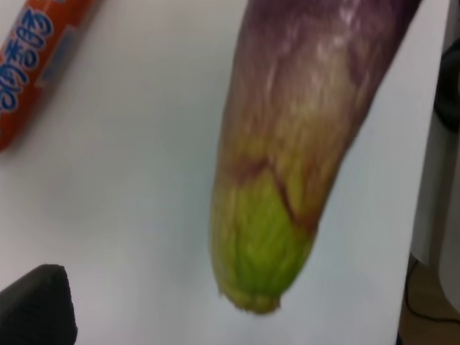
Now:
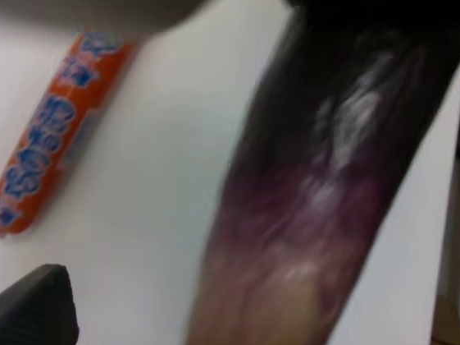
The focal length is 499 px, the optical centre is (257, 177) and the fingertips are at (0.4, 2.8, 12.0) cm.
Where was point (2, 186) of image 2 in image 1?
out of view
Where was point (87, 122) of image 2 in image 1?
[66, 40]
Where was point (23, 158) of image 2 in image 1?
out of view
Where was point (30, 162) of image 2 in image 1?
[7, 78]
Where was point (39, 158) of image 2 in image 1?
[16, 75]
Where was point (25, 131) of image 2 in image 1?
[2, 47]
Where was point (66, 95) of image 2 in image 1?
[43, 9]
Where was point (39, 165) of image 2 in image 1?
[16, 82]
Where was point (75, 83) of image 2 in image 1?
out of view
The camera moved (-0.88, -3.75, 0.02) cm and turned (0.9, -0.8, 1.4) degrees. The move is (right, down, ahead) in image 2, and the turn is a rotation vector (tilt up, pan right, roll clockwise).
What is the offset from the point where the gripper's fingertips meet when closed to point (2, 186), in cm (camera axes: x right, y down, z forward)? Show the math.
In image 1: out of view, so can't triangulate
Depth by eye ≈ 27.6 cm
Right of the camera ≈ -13.9 cm
Down from the camera ≈ 0.5 cm
From the fingertips = (right, down, depth) - fingertips = (-13.9, 0.5, 27.6) - (0.4, 2.8, 12.0) = (-14.3, -2.3, 15.6) cm
Between the fingers? no
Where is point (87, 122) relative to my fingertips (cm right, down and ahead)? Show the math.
In image 1: (66, 40)
Lens distortion: small
With the camera's turn undone = (66, 40) rotated by (-0.9, 0.8, -1.4) degrees = (72, 54)
Disparity in y = 54 - 122 = -68 px
Pixels from centre = 54 - 177 = -123 px
Depth = (focal length * move down - pixels from centre * move ahead) / disparity = (499 * (-3.75) - (-123) * 0.02) / (-68) = (-1871.25 - (-2.46)) / (-68) = -1868.79 / (-68) = 27.5 cm
Right of the camera = (x - centre x) * depth / focal length = (87 - 257) * 27.5 / 499 = -9.4 cm
Down from the camera = (y - centre y) * depth / focal length = (122 - 177) * 27.5 / 499 = -3.0 cm
From the fingertips = (right, down, depth) - fingertips = (-9.4, -3.0, 27.5) - (0.4, 2.8, 12.0) = (-9.8, -5.8, 15.5) cm
Between the fingers? no
